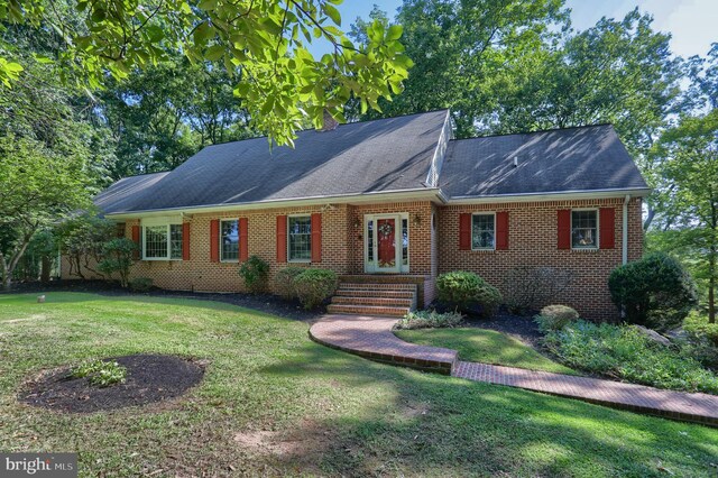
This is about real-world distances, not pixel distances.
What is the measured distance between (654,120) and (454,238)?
16784 millimetres

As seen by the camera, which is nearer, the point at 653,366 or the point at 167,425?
the point at 167,425

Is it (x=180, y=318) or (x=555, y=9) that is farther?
(x=555, y=9)

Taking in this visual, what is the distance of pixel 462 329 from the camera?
7617 millimetres

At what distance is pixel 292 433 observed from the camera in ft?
9.55

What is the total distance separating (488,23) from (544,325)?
1960 cm

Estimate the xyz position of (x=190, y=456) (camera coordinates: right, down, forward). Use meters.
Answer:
(-1.17, 1.51, 2.50)

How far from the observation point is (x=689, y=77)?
2097 cm

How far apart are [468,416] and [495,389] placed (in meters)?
1.27

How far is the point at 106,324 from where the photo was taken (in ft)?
20.2

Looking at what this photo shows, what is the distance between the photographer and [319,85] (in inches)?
100

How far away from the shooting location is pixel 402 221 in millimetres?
10547

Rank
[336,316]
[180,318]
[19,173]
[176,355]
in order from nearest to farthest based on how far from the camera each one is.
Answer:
[176,355] → [180,318] → [336,316] → [19,173]

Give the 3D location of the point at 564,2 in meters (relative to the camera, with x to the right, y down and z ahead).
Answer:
(11.48, -13.17, 20.08)

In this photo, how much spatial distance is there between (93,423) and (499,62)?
25204mm

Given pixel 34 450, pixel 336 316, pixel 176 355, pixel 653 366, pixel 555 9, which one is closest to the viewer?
pixel 34 450

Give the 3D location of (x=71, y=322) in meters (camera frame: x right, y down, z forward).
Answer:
(-4.90, 1.42, 6.14)

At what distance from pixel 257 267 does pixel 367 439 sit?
9089 millimetres

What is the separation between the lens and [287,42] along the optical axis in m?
2.90

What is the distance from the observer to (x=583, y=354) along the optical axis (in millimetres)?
6457

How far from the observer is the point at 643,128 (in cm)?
2008

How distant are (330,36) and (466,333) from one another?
20.4 ft

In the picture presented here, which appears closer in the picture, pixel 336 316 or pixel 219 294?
pixel 336 316
